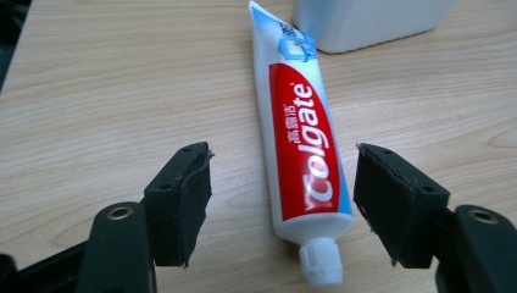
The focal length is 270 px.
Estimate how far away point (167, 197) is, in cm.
6.9
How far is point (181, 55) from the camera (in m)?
0.216
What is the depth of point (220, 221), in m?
0.146
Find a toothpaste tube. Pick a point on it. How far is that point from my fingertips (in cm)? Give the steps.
Where the fingertips would meet: pixel (281, 164), depth ≈ 11.4 cm
Toothpaste tube: pixel (301, 151), depth ≈ 12.9 cm
Forward = object depth - fingertip depth = 12.9 - 11.4 = 1.5 cm
Right of the fingertips ≈ 1.1 cm
Down from the fingertips ≈ -0.5 cm
Distance = √(forward² + right² + down²) = √(1.5² + 1.1² + (-0.5)²) = 1.9 cm
